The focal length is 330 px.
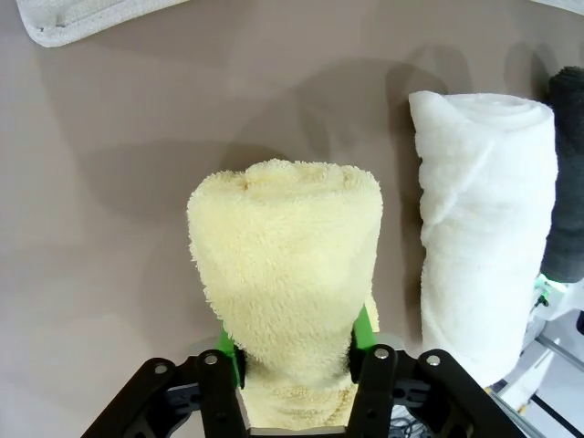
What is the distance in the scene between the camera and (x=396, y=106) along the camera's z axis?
0.581ft

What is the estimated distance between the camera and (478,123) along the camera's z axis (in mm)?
131

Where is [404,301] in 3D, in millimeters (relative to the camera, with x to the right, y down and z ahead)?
(84, 58, 232)

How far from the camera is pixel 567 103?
0.633 feet

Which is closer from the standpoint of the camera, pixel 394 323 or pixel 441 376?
pixel 441 376

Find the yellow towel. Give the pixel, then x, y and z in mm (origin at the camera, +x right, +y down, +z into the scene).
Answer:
[287,265], at (-1, 12, 97)

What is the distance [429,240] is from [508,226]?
2.00 inches

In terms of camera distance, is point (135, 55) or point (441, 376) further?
point (135, 55)

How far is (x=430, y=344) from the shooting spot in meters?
0.214

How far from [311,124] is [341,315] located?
9.8 cm

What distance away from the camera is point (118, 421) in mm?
71

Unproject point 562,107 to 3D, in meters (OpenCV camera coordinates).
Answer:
(0.228, -0.099, 0.199)

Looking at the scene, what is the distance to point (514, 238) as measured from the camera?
0.492 ft

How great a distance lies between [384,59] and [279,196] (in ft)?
0.402

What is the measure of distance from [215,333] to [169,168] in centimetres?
9.7

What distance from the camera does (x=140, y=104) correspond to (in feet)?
0.426

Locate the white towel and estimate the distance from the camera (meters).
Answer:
(484,246), 0.155 meters

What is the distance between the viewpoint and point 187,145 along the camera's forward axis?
144 millimetres

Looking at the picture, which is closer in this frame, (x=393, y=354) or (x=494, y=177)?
(x=393, y=354)
